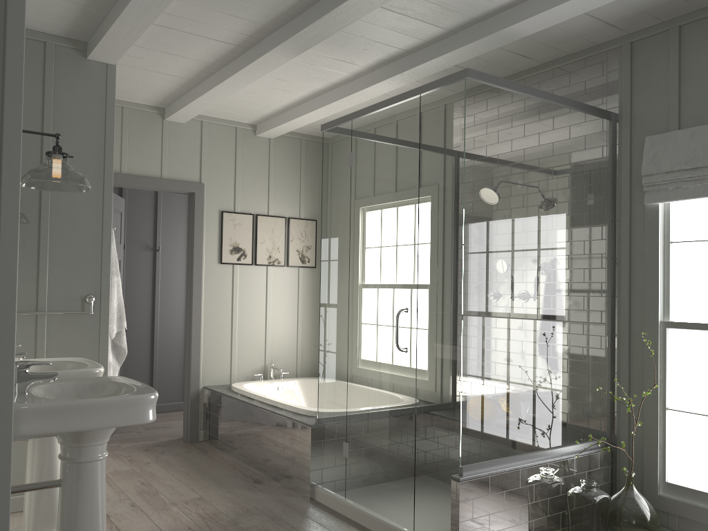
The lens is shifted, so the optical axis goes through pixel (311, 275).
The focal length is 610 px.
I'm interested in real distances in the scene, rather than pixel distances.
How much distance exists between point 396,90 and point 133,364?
375cm

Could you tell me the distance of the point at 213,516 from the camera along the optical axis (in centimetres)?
349

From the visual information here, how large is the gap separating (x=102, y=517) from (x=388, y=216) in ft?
6.57

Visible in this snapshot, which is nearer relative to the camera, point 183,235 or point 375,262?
point 375,262

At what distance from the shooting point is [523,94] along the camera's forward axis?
10.2 ft

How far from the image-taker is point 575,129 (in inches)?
132

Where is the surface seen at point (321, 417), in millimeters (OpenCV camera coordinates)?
(65, 885, 3804)

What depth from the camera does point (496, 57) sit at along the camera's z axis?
150 inches

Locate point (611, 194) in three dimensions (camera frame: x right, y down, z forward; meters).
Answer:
(1.72, -0.46, 3.49)

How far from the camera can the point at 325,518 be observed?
3.48m

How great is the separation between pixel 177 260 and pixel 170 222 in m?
0.41

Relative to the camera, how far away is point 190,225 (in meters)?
5.21

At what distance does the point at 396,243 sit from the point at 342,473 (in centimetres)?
141

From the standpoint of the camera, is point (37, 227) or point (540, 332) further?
point (37, 227)

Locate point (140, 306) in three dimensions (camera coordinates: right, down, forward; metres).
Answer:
(-1.75, 0.32, 6.25)

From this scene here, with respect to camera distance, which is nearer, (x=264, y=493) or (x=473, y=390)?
(x=473, y=390)

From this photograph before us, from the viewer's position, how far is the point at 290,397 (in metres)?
5.37

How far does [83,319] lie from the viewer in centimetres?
371

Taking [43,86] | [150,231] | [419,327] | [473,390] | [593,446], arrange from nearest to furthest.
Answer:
[473,390], [419,327], [593,446], [43,86], [150,231]

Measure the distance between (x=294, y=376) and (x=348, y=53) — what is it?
9.95ft

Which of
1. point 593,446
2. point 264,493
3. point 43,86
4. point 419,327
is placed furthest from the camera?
point 264,493

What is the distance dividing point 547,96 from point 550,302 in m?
1.08

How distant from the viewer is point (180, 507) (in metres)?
3.62
